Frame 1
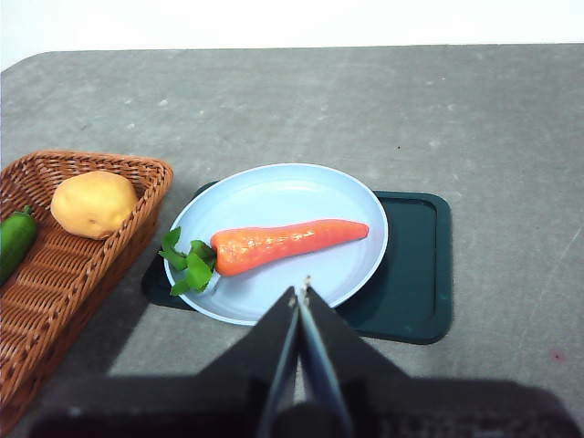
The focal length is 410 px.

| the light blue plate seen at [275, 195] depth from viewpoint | 424mm |
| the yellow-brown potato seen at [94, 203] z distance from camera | 375mm |
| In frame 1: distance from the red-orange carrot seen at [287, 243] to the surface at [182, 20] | 595mm |
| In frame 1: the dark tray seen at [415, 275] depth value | 346mm |
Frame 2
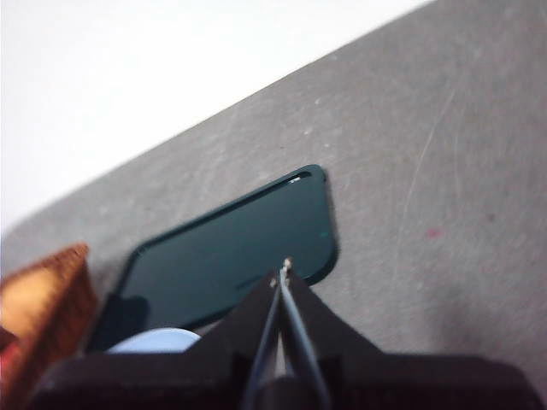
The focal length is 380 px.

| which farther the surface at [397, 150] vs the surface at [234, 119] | the surface at [234, 119] |
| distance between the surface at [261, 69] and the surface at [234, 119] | 117mm |
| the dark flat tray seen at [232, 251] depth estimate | 368mm |
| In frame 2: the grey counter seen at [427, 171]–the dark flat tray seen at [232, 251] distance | 190mm |
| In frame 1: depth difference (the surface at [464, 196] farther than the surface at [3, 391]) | 158mm |
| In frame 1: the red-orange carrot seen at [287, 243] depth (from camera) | 350mm |
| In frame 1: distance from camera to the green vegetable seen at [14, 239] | 394mm |
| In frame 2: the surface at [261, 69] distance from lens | 736mm |
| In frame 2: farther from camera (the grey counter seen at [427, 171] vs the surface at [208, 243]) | the surface at [208, 243] |
